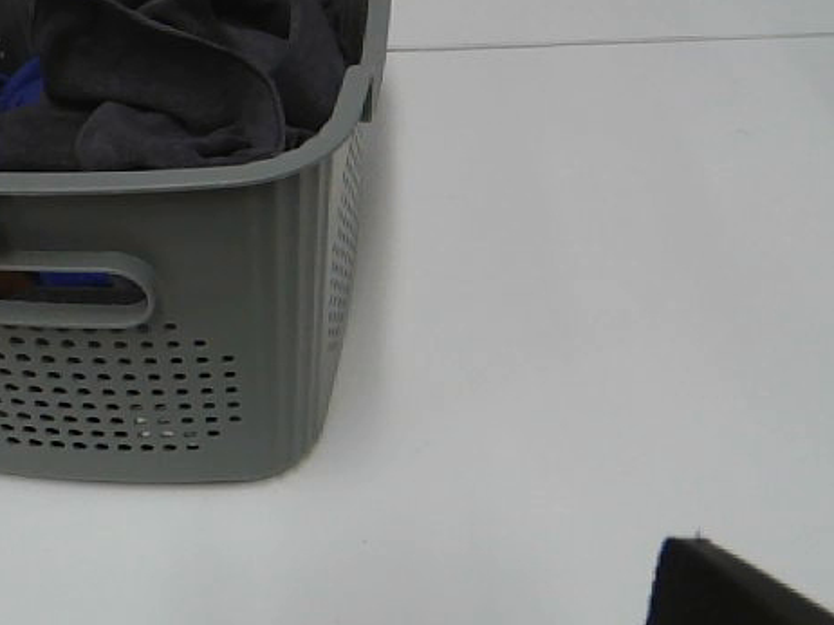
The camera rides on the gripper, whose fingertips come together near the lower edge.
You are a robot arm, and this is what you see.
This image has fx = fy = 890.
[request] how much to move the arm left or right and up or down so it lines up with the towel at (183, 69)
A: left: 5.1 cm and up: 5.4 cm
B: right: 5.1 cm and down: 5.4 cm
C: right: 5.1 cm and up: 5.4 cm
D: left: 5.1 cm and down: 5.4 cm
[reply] A
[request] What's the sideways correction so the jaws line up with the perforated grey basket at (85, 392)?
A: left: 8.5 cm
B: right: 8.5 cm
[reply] A
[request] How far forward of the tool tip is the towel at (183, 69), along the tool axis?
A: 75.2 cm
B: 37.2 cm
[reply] B
